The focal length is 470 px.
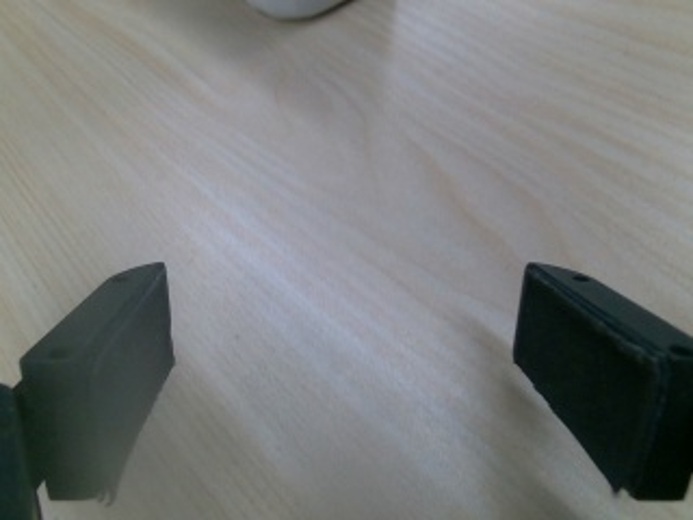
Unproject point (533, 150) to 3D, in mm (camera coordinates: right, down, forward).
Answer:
(57, -34, 150)

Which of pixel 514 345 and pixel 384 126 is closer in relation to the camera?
pixel 514 345

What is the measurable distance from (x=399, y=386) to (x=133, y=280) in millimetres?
67

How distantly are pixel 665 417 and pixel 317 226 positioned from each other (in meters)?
0.09

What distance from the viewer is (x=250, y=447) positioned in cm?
11.0

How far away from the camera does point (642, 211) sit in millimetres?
139

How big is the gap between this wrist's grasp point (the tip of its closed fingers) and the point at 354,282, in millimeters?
17

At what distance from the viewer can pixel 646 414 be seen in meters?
0.07

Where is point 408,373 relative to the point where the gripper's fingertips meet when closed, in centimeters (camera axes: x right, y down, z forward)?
(1.7, 2.2, 0.5)

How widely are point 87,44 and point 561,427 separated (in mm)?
212

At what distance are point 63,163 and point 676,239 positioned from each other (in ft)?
0.62

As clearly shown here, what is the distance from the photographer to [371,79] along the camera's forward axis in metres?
0.17

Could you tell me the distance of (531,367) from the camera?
4.28 inches

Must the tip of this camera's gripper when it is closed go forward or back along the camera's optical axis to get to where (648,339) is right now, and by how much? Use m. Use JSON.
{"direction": "back", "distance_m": 0.042}

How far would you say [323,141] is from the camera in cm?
15.4

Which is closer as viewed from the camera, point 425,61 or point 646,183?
point 646,183

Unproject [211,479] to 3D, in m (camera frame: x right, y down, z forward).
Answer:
(-0.032, 0.051, 0.107)

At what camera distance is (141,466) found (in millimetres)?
108

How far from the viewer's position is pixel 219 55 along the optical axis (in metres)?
0.18

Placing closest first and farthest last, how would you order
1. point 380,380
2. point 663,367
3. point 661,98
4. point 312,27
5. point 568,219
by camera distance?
1. point 663,367
2. point 380,380
3. point 568,219
4. point 661,98
5. point 312,27

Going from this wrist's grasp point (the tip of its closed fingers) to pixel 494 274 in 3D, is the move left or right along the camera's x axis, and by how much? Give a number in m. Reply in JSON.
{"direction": "right", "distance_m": 0.041}

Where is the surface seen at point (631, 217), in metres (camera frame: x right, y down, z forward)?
(0.079, -0.012, 0.138)

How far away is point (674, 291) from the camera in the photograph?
0.420ft

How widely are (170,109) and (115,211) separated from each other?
0.04 metres

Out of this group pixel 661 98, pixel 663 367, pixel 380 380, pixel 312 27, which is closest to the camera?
pixel 663 367

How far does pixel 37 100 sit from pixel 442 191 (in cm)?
15.3

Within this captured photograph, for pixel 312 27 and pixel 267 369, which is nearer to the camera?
pixel 267 369
